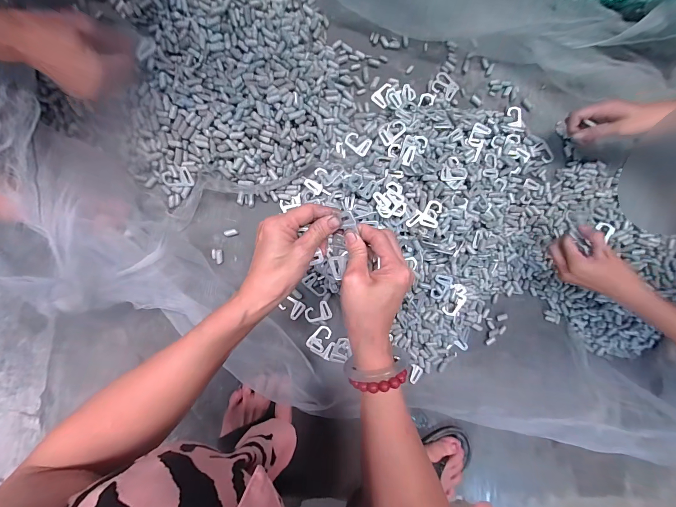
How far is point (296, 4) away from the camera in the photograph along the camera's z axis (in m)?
0.485

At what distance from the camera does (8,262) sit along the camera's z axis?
0.431 metres

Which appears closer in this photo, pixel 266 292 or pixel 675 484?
pixel 266 292

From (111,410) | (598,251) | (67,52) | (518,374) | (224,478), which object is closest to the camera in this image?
(224,478)

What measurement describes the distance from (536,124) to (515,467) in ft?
1.989

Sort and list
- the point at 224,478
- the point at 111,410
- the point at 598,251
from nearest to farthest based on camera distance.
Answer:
the point at 224,478 → the point at 111,410 → the point at 598,251

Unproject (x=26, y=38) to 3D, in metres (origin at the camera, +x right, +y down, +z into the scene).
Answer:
(-0.315, -0.217, 0.309)

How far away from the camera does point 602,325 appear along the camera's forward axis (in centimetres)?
53.9

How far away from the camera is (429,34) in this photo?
0.525 m

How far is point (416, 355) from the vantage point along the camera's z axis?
1.695 feet

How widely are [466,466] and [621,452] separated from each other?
27.2 centimetres

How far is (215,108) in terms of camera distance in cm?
43.9

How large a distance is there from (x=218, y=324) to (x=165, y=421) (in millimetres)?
93

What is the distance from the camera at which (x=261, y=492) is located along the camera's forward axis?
0.159 m

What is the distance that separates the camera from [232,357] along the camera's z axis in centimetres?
45.6

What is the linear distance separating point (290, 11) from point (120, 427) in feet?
1.887

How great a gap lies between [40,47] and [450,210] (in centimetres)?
54.0

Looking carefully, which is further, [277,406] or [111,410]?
[277,406]

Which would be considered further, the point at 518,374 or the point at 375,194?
the point at 518,374

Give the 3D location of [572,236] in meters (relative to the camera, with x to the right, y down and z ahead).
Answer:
(0.344, -0.025, 0.448)

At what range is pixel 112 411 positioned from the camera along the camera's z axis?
25.1 centimetres

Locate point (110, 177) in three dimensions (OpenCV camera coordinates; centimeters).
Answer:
(-31.9, -10.7, 42.9)

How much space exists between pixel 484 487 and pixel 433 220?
45.9 cm
